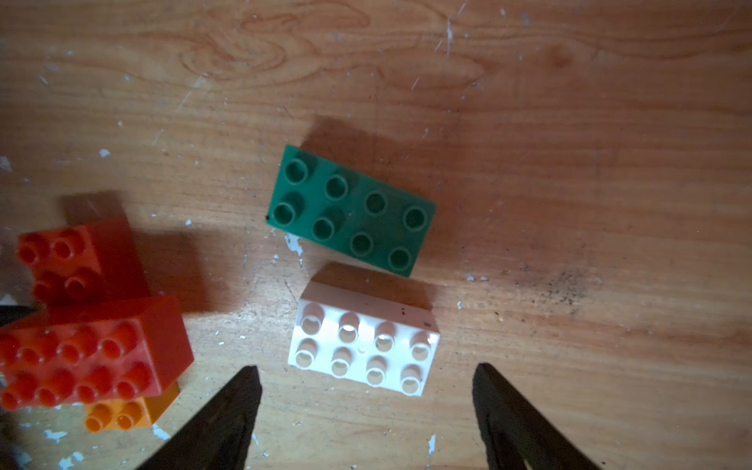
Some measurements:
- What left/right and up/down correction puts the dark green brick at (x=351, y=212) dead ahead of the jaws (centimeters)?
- The gripper is lined up with the dark green brick at (x=351, y=212) once it moves 0.8 cm to the left and 4.6 cm up.
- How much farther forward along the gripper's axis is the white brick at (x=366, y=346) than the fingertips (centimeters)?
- The white brick at (x=366, y=346) lies ahead of the gripper tips, along the gripper axis, by 2.2 cm.
